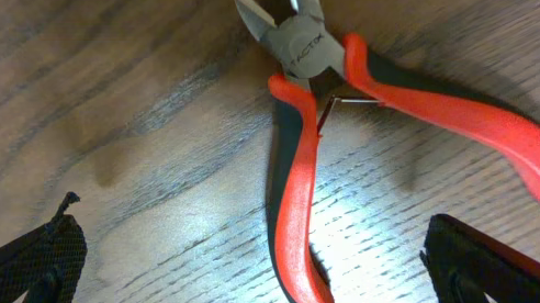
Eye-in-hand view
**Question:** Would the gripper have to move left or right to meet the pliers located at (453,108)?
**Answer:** In this image, the pliers located at (453,108) sits on the gripper's right.

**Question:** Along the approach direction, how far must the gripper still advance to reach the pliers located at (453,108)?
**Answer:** The remaining forward travel before the fingers are even with the pliers located at (453,108) is 0.3 in.

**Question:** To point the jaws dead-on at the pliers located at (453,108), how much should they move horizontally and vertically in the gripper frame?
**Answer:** The alignment correction needed for the pliers located at (453,108) in the gripper frame is 1.9 in to the right and 1.4 in up.

